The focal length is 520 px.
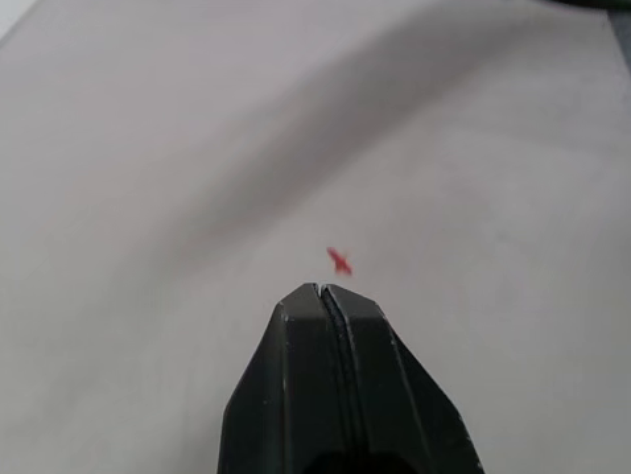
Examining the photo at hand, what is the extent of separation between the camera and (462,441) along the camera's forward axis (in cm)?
6.3

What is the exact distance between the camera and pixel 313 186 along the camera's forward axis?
25.4 cm

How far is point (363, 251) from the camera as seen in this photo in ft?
0.757

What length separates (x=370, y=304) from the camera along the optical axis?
0.268 feet

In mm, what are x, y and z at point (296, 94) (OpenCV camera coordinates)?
(-11, -79, 293)

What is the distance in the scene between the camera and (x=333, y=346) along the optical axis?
71 millimetres

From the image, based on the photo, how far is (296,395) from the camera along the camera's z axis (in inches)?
2.50

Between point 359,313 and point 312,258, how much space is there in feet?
0.489

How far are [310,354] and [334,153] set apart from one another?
0.680 ft

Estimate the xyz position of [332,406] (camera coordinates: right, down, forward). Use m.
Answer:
(0.002, 0.021, 0.063)

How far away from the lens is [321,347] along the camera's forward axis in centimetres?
7.1

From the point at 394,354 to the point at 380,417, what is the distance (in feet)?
0.035

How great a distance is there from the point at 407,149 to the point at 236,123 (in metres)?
0.089

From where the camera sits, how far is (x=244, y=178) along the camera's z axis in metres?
0.252

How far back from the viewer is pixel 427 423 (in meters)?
0.064

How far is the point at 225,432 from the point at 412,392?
25 millimetres

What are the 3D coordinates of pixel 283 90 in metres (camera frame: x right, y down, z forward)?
(-0.018, -0.081, 0.294)
